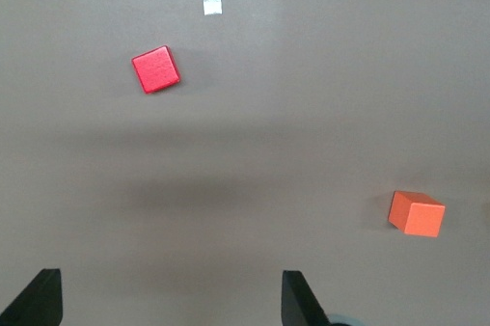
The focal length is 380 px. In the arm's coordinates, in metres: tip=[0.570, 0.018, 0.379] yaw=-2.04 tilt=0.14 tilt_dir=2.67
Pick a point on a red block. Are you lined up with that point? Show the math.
Red block: pixel (153, 66)
Where the gripper would land: (189, 118)
Offset right in the image ≈ -0.043 m
Offset up in the image ≈ 0.078 m
Image right, in the arm's axes = (cos(yaw), sin(yaw)) = (cos(-2.04), sin(-2.04)) = (-0.452, -0.892)
Image up, in the arm's axes = (-sin(yaw), cos(yaw)) = (0.892, -0.452)
Move = offset right · image right + offset up · image up = -0.043 · (-0.452, -0.892) + 0.078 · (0.892, -0.452) = (0.089, 0.003) m
Goal = tip + move = (0.570, 0.018) + (0.089, 0.003) = (0.659, 0.021) m
Distance to move = √(0.089² + 0.003²) = 0.089 m
Lined up (within 0.02 m)? 0.089 ≥ 0.02, so no
